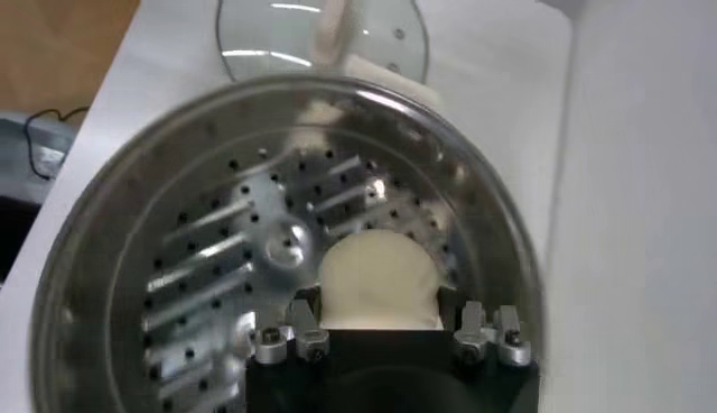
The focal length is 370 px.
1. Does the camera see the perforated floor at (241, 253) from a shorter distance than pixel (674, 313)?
Yes
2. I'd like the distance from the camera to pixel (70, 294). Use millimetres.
The camera is 200 millimeters from pixel (70, 294).
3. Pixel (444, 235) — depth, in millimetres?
312 millimeters from the camera.
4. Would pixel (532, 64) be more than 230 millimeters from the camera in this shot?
Yes
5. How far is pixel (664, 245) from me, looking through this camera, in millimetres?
Roughly 359 millimeters.
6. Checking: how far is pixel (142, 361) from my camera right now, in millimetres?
Its depth is about 251 millimeters.
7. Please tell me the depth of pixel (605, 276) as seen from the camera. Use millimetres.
About 414 millimeters.
